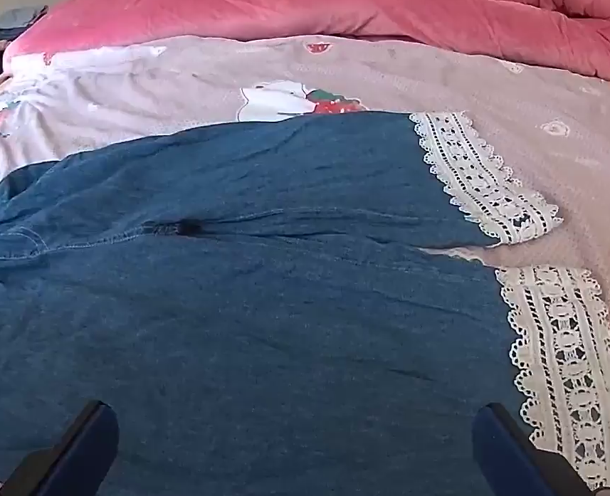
What distance is the point at (246, 346) from the camera at, in meters? Answer: 0.225 m or so.
Depth to the point at (121, 104), please. Give it in meters. Answer: It's about 0.544 m away.
Estimate the distance from the camera to the point at (170, 18). Give it in meters. Answer: About 0.737 m.
Please report the distance between the lens and the point at (366, 184). Give it in meters. Answer: That's 0.350 m.
How far back from the lens is the point at (43, 9), in meters? Answer: It's roughly 1.920 m from the lens.
The point at (170, 18) to the point at (121, 104), how far, in meters? Answer: Somewhere around 0.313 m.
